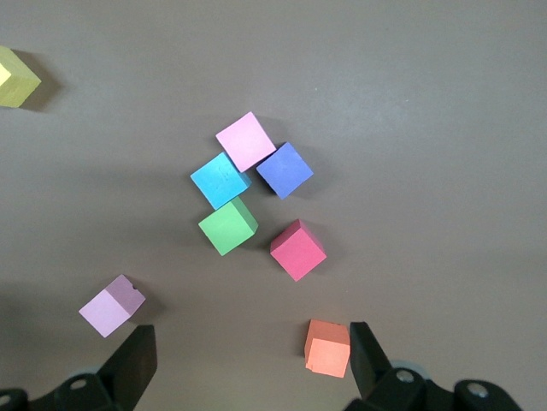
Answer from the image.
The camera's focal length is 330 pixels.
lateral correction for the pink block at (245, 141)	left
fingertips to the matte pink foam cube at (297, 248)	32.3 centimeters
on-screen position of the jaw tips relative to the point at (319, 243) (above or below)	below
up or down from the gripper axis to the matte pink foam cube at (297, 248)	down
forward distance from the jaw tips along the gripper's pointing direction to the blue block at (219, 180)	31.6 centimeters
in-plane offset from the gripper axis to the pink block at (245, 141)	left: 2.7 centimeters, up: 11.5 centimeters
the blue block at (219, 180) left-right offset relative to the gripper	left: 6.6 centimeters
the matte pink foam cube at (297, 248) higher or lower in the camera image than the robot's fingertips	higher
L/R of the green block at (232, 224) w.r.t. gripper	left
